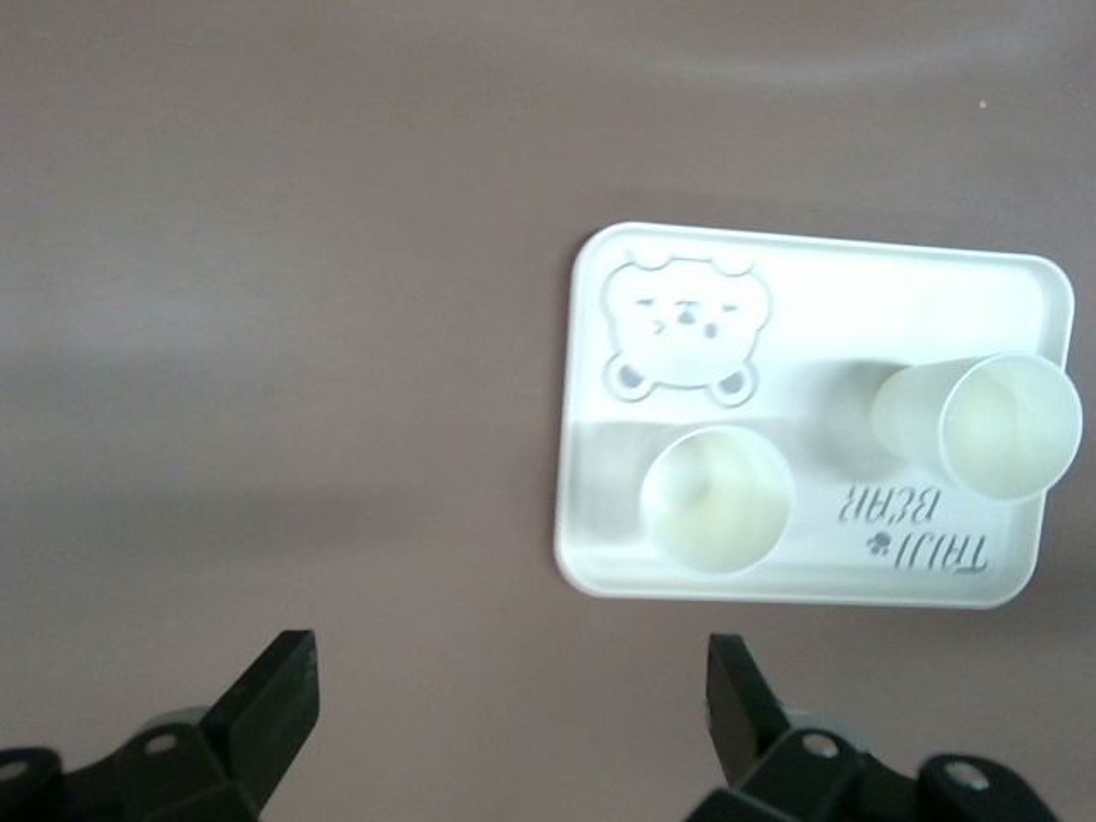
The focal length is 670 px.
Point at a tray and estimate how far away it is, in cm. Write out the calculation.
Location: (822, 307)
Edges: (809, 601), (835, 240)
Apparent size = sqrt((835 - 809)**2 + (601 - 240)**2) = 362 px
Physical size ~ 22.4 cm
Depth = focal length * physical size / apparent size = 670 * 22.4 / 362 = 41.5 cm
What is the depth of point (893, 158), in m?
0.399
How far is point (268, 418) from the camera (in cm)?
38.9
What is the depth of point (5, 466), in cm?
38.2
